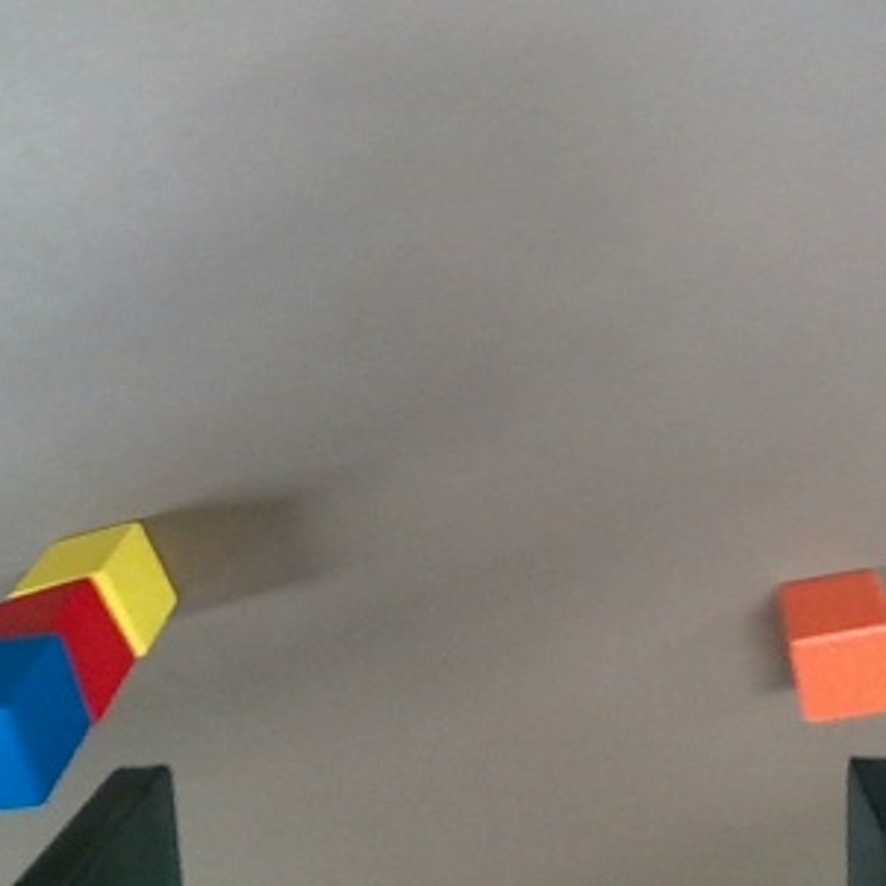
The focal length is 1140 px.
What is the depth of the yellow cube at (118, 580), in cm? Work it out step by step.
Real span ≈ 6.5 cm
Edges: (50, 548), (173, 606)
Span in pixels = √((173 - 50)² + (606 - 548)²) = 136 px
Distance = focal length × real span / span in pixels = 1140 × 6.5 / 136 = 54.5 cm
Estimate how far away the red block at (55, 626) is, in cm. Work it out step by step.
Real span ≈ 6.2 cm
Edges: (14, 598), (125, 675)
Span in pixels = √((125 - 14)² + (675 - 598)²) = 135 px
Distance = focal length × real span / span in pixels = 1140 × 6.2 / 135 = 52.4 cm
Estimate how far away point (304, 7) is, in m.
0.475
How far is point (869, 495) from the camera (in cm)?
56.0
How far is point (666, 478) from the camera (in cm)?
55.7
